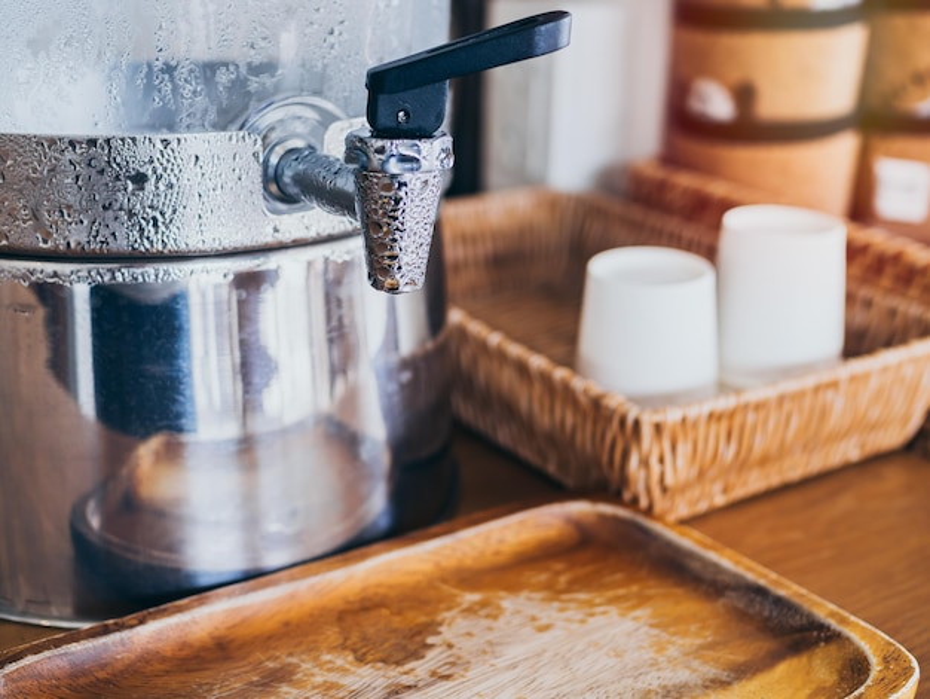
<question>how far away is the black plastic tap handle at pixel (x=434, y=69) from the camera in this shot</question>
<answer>531 mm</answer>
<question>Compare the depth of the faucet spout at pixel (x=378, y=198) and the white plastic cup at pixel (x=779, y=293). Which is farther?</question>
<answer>the white plastic cup</answer>
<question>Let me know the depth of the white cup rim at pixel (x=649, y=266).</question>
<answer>784 mm</answer>
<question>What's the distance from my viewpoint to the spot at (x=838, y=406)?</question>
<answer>745 mm</answer>
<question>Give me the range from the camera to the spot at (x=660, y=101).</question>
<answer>1046 mm</answer>
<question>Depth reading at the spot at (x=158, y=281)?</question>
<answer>591 mm</answer>
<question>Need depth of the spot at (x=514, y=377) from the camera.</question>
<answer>751 mm</answer>
